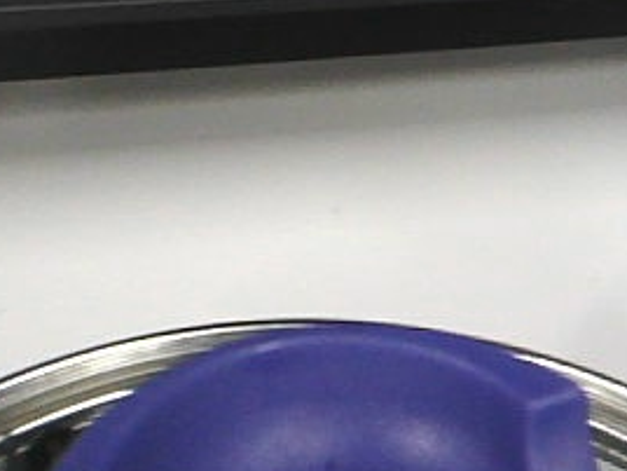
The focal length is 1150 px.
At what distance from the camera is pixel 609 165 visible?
1.441ft

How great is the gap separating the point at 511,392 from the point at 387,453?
0.01 metres

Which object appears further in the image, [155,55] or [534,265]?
[534,265]

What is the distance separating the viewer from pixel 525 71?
1.381ft

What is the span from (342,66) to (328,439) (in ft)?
1.02

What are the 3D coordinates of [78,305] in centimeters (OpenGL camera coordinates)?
(-8.6, -2.6, -43.2)

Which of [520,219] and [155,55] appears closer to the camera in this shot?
[155,55]

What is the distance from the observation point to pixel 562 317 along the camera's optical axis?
1.517 feet

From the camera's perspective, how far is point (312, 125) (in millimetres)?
417

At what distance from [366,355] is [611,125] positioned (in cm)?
34.0

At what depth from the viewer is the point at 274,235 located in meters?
0.43

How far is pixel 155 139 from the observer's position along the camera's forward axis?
0.41 m

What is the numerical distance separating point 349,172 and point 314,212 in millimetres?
20

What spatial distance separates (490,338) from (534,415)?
0.36 meters

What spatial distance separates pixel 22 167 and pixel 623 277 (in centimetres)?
23.5

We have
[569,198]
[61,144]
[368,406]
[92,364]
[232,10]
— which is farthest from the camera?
[569,198]

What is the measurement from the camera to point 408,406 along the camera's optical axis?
11.3 cm

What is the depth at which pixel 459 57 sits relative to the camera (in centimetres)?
41.6

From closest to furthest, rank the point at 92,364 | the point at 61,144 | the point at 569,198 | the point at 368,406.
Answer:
the point at 368,406 < the point at 92,364 < the point at 61,144 < the point at 569,198

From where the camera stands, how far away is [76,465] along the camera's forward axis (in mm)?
102

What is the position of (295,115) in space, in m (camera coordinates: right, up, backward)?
(-0.006, 0.043, -0.415)

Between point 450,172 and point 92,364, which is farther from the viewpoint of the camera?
point 450,172

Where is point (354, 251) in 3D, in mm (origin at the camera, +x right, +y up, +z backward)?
(16, -6, -439)
